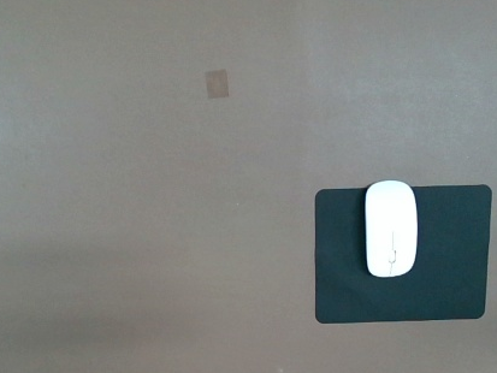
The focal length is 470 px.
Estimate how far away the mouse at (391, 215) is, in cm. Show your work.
Real size ≈ 10.9 cm
Edge pixels: (391, 181), (391, 276)
Size in pixels = 276 − 181 = 95 px
Distance = focal length × real size / size in pixels = 470 × 10.9 / 95 = 53.9 cm
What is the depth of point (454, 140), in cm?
53.3
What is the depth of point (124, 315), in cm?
56.8
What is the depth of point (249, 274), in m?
0.559
